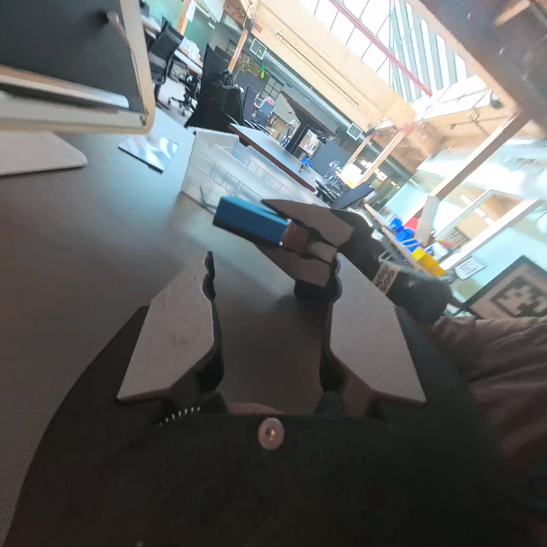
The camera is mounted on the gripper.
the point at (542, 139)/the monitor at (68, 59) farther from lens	the point at (542, 139)
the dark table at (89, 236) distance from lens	8.8 in
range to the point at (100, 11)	8.7 in
